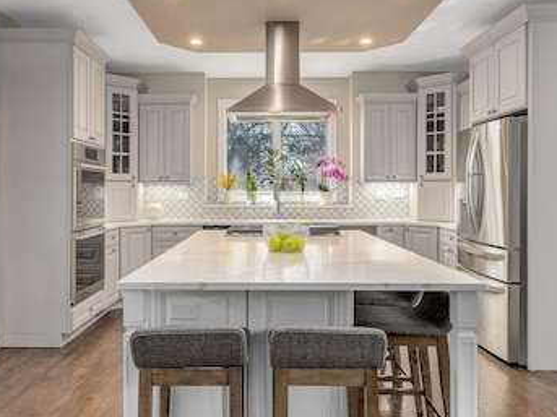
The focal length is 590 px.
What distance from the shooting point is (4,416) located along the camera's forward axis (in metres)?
3.29

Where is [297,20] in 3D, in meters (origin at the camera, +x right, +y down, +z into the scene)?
(0.14, -1.41, 4.35)

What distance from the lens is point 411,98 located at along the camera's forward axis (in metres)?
6.62

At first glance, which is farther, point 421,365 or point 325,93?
point 325,93

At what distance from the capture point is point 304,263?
282cm

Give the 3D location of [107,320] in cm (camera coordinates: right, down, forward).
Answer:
(-168, 110, 577)

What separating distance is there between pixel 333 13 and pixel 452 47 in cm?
207

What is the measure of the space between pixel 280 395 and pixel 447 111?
4.84 meters

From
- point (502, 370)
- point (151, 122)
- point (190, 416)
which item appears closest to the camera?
point (190, 416)

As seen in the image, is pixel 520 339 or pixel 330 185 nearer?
pixel 520 339

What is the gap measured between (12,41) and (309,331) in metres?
3.82

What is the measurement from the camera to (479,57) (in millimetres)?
4910

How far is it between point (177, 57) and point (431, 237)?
327cm

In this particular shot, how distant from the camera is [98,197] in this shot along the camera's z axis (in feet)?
17.5

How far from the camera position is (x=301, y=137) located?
7217 millimetres

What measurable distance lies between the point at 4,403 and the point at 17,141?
212cm

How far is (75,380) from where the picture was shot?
3917mm

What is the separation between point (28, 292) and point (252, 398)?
2823 millimetres

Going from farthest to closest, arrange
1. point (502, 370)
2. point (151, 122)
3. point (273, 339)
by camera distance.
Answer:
point (151, 122) → point (502, 370) → point (273, 339)

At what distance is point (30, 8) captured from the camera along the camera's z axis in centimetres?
459

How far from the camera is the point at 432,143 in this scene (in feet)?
21.4

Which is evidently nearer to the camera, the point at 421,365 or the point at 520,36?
the point at 421,365

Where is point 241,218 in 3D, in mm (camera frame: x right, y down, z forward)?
(-446, 113, 6950)
